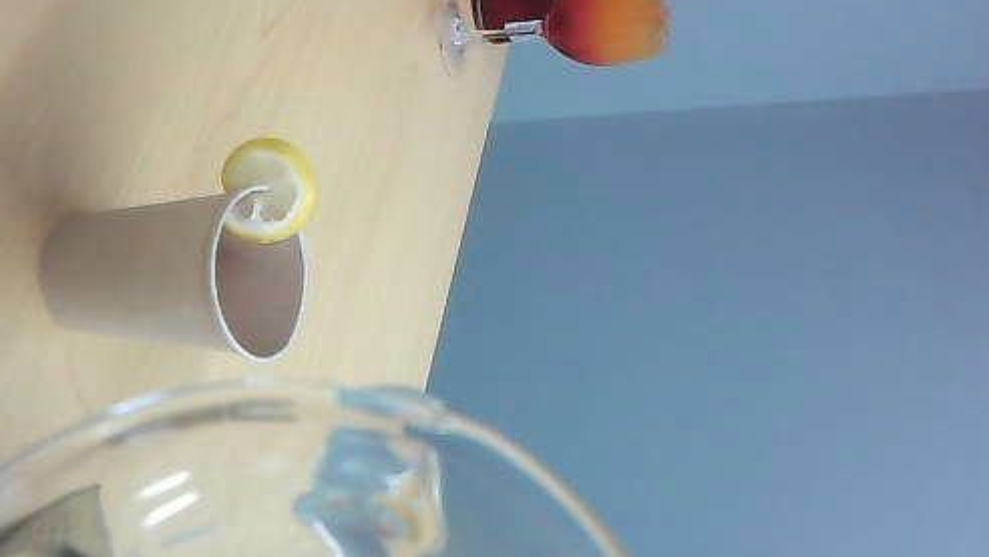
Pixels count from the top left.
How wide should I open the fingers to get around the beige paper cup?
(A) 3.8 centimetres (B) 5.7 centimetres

B

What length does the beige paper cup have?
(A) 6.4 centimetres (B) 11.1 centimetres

B

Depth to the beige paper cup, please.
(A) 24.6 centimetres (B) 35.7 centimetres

B

